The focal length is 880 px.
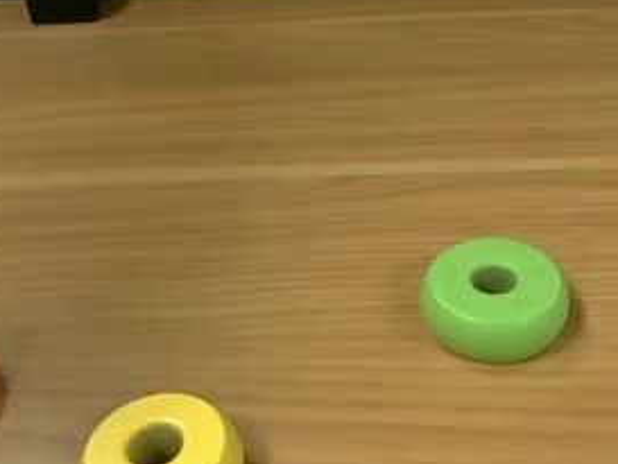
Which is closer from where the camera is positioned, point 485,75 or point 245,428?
point 245,428

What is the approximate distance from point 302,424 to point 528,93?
0.805ft

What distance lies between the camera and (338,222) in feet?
1.256

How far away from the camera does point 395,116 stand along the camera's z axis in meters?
0.452

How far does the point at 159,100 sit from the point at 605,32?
0.262 m

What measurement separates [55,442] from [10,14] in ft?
1.304

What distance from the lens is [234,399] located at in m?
0.307

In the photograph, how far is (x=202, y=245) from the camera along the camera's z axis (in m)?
0.380

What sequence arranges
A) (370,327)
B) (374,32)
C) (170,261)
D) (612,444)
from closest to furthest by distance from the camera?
(612,444) < (370,327) < (170,261) < (374,32)

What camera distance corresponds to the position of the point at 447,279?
0.316 m

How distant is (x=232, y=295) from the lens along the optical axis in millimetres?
351

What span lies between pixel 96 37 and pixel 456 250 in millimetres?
331

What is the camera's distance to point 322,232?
1.244 ft

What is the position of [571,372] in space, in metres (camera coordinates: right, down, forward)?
(0.091, 0.049, 0.299)

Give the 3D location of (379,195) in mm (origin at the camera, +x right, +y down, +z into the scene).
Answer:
(32, -16, 396)

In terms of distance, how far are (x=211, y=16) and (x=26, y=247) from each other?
24.5cm

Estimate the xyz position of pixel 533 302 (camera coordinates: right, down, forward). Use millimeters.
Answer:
(78, 24, 302)

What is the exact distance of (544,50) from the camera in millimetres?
497

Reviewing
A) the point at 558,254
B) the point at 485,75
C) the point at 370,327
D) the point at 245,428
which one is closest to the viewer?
the point at 245,428

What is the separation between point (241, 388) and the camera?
31.0cm

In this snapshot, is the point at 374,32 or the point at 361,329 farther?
the point at 374,32

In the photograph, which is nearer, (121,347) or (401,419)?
(401,419)

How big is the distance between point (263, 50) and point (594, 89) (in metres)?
0.195
